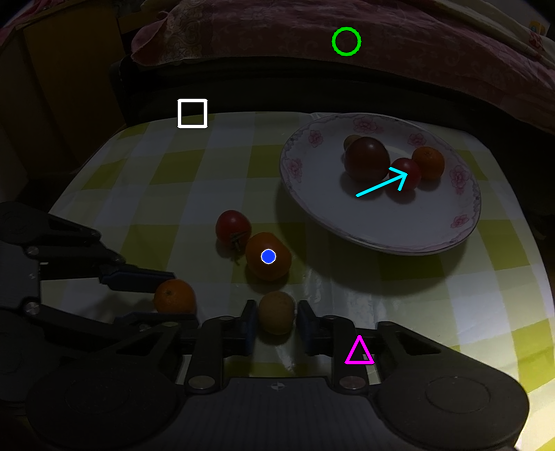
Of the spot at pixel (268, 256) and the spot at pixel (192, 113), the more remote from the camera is the spot at pixel (192, 113).
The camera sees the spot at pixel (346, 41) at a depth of 9.1 inches.
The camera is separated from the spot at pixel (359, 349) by 3.0 inches.
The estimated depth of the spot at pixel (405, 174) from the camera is 7.7 inches.
